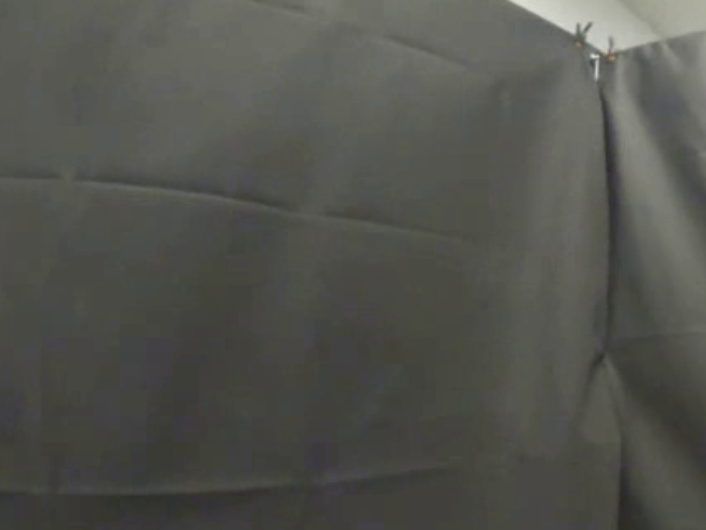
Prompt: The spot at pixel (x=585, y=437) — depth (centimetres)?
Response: 85.7

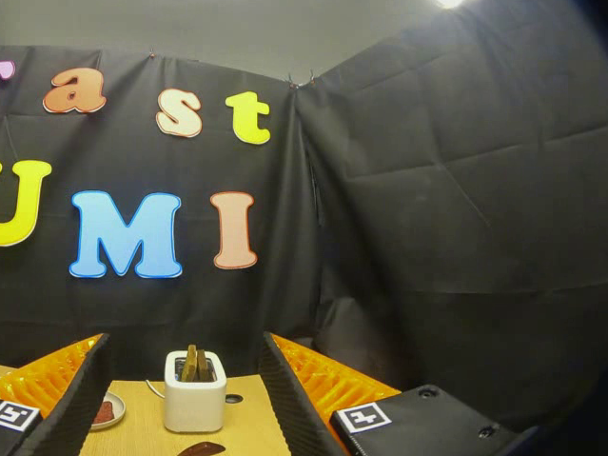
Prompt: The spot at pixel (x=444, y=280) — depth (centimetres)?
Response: 75.3

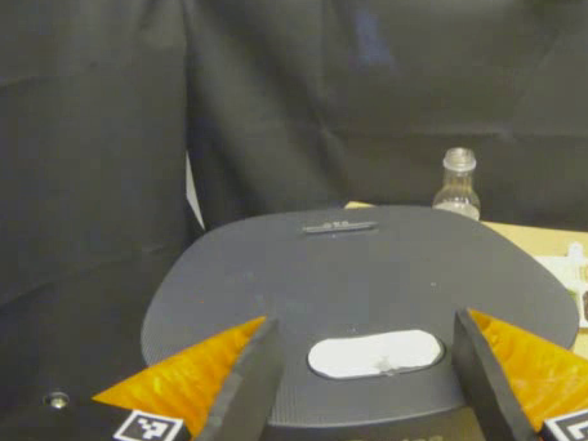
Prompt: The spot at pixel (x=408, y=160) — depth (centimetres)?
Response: 75.6

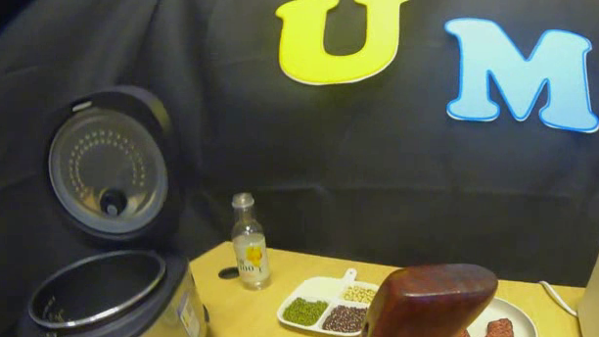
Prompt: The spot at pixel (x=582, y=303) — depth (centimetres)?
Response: 31.2

